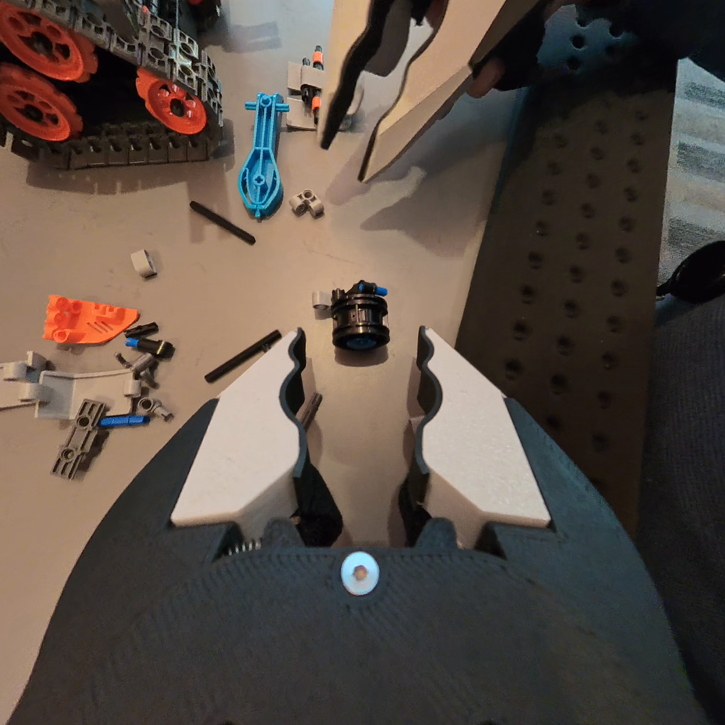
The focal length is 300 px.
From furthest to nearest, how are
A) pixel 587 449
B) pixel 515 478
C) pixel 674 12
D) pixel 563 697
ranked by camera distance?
pixel 674 12 → pixel 587 449 → pixel 515 478 → pixel 563 697

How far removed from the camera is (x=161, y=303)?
6.96 inches

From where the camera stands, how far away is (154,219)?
0.189m

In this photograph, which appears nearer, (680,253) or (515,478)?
(515,478)

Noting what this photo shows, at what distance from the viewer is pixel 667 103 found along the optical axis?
0.199m

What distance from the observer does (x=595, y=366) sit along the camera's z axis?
0.509 ft

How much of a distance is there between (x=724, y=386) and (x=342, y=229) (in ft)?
0.656

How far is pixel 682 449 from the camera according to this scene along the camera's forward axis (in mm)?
133

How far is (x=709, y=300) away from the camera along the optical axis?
154 millimetres

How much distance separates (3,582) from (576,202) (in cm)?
35.4

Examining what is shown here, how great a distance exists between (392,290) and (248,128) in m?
0.152

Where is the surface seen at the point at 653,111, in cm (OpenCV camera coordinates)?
(18.8, -16.2, 19.7)

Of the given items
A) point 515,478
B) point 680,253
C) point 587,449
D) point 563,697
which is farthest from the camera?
point 680,253

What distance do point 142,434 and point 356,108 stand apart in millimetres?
238

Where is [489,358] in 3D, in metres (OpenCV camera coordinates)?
(0.064, -0.002, 0.154)

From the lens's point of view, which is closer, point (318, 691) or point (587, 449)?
point (318, 691)

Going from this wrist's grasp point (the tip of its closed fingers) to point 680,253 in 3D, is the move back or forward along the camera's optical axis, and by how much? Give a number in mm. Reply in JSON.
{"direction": "forward", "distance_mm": 1282}

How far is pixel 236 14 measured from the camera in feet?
0.758

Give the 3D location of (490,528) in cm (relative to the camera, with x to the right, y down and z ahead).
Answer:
(2.5, 3.3, 6.0)

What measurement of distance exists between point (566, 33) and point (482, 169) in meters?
0.115

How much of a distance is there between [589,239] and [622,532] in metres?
0.172

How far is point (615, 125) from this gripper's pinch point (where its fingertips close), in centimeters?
21.3

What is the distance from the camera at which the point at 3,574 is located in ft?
0.469

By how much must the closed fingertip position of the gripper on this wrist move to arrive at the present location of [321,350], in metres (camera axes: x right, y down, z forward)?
(-0.024, 0.008, 0.022)

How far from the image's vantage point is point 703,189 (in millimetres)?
1518

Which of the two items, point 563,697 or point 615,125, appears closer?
point 563,697

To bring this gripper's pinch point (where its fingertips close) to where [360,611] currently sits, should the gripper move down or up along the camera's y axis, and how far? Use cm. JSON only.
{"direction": "down", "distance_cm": 5.2}
